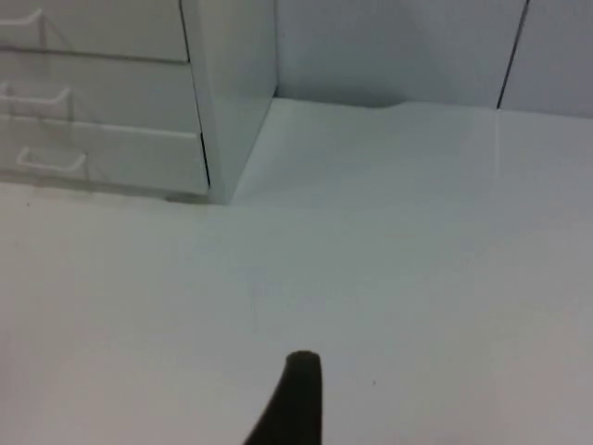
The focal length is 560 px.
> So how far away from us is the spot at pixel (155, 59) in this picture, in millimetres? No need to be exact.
489 mm
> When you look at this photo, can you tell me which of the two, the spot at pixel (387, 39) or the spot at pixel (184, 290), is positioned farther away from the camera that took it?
the spot at pixel (387, 39)
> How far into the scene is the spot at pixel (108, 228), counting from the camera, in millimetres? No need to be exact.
584 mm
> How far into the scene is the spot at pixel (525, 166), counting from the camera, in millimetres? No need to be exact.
661 mm
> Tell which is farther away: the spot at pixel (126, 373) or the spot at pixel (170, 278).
the spot at pixel (170, 278)
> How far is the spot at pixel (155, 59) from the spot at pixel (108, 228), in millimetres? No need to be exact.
186 mm
